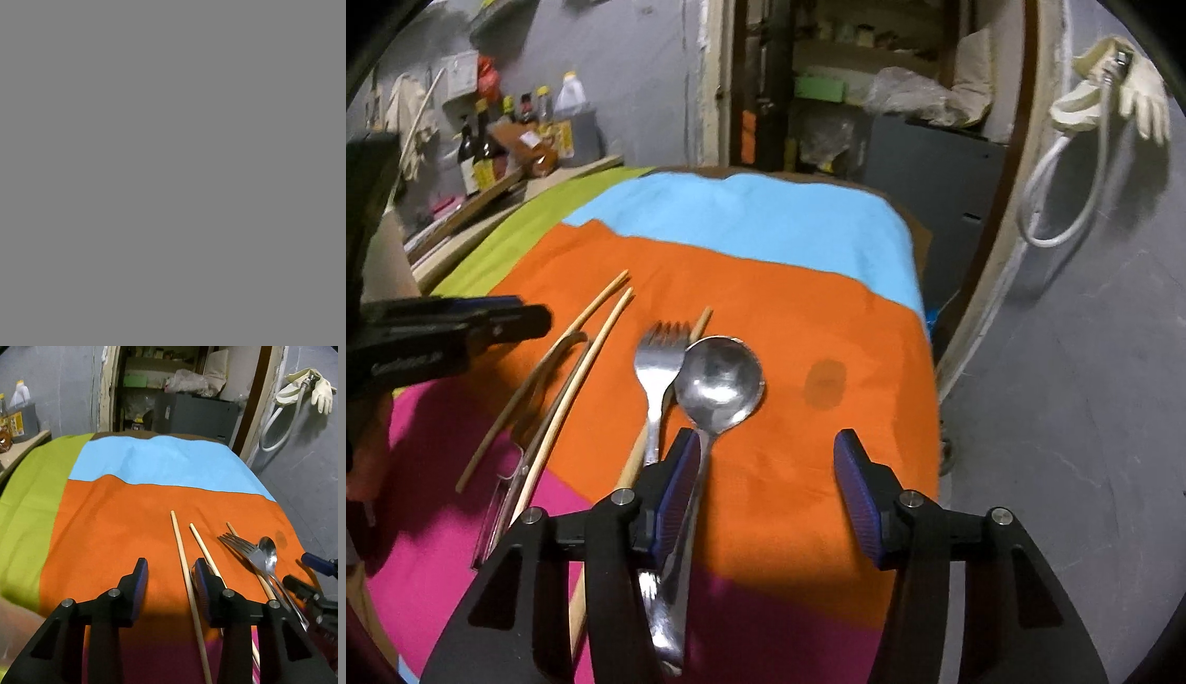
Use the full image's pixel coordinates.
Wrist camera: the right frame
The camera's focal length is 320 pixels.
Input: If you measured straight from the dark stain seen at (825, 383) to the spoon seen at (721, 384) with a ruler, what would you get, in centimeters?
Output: Best guess: 5.2 centimeters.
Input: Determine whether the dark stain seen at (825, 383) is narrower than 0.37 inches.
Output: no
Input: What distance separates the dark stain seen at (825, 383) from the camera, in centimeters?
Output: 16.1 centimeters from the camera.
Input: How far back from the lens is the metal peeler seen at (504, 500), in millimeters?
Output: Estimated at 102 millimeters.
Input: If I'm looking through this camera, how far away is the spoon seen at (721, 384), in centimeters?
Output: Roughly 14.8 centimeters.
